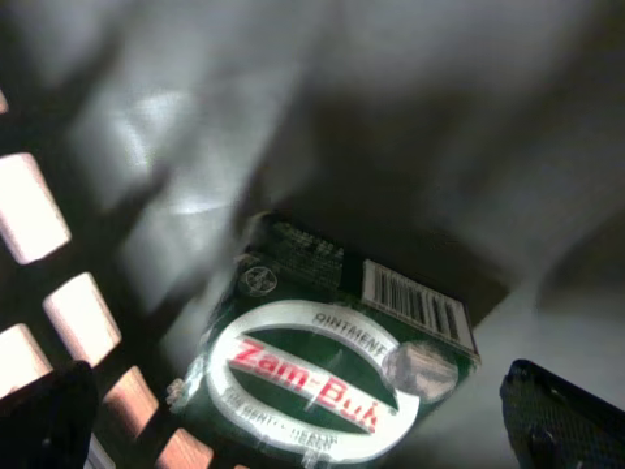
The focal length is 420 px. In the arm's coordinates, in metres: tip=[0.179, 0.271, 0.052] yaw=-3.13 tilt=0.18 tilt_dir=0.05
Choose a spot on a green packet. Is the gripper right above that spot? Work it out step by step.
Green packet: pixel (339, 349)
Going straight down, the gripper lands at: (298, 350)
Gap right in the image ≈ 0.010 m
Gap up in the image ≈ 0.002 m
Image right, in the arm's axes = (cos(yaw), sin(yaw)) = (cos(-3.13), sin(-3.13)) = (-1.000, -0.012)
Image up, in the arm's axes = (-sin(yaw), cos(yaw)) = (0.012, -1.000)
Move = gap right × image right + gap up × image up = 0.010 × (-1.000, -0.012) + 0.002 × (0.012, -1.000) = (-0.010, -0.002) m
New position = tip + move = (0.179, 0.271) + (-0.010, -0.002) = (0.169, 0.269) m
Distance to move = √((-0.010)² + (-0.002)²) = 0.010 m
Lined up (within 0.02 m)? 0.010 < 0.02, so yes
